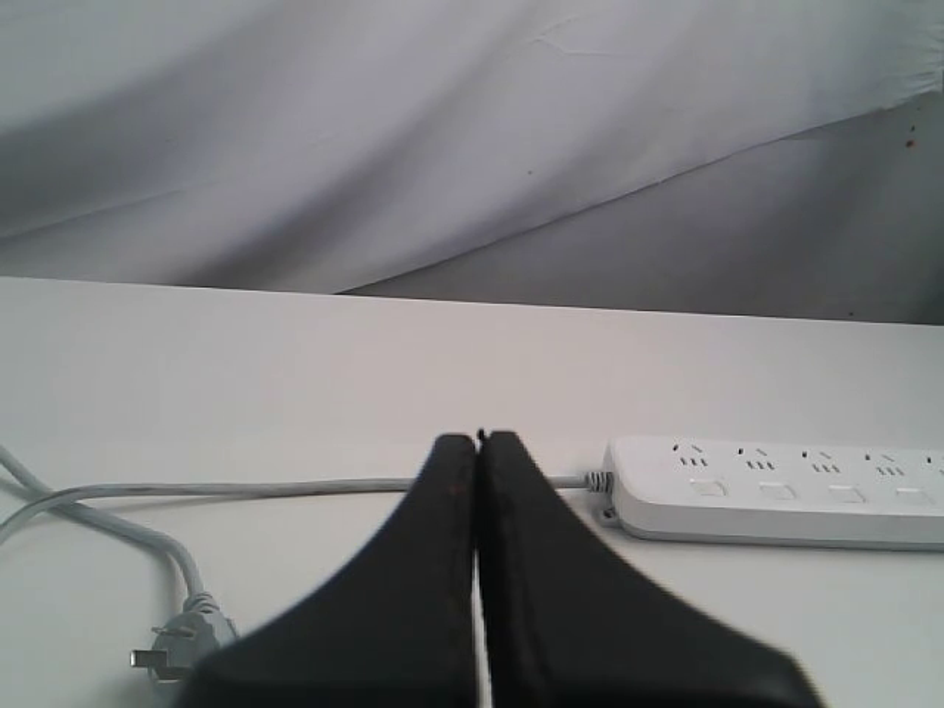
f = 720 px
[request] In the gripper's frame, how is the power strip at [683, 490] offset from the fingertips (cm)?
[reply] right by 12.0 cm, down by 16.5 cm, forward by 25.5 cm
